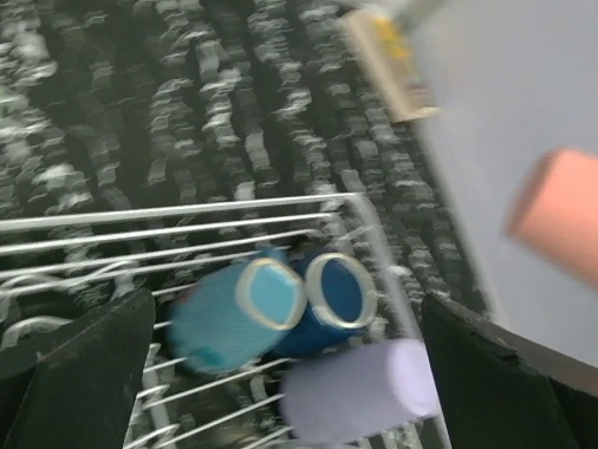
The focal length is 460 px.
depth reading for the spot at [52, 247] = 0.38m
depth reading for the spot at [301, 317] = 0.39m
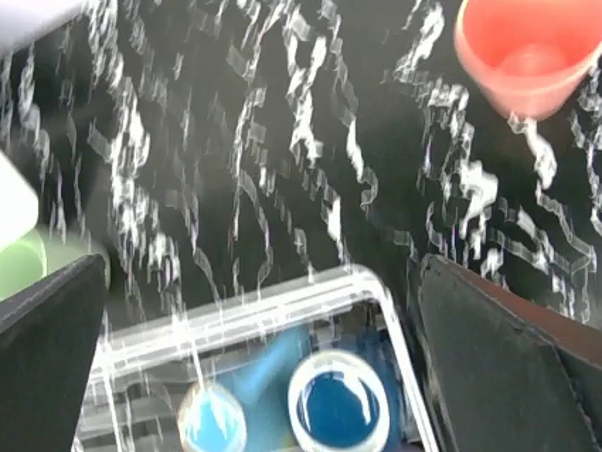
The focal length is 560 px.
depth reading for the spot at [231, 299] = 0.54m
depth reading for the spot at [191, 448] = 0.40m
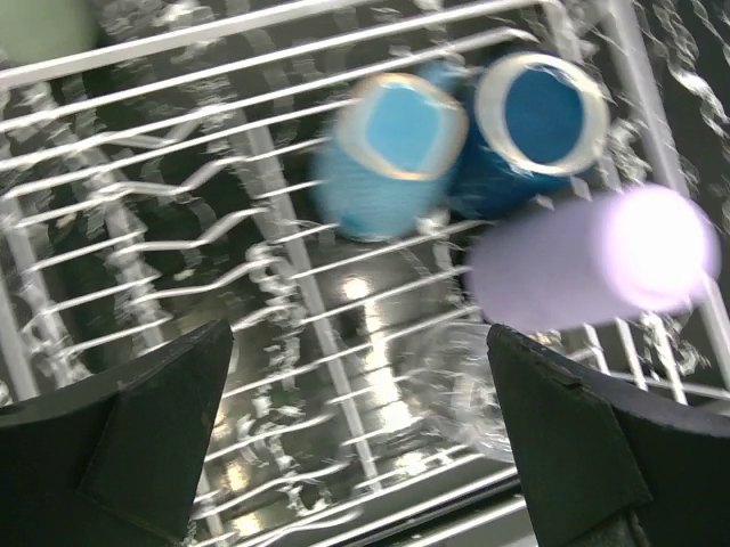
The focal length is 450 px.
depth reading for the spot at [497, 168] = 0.25m
depth reading for the spot at [676, 149] = 0.37m
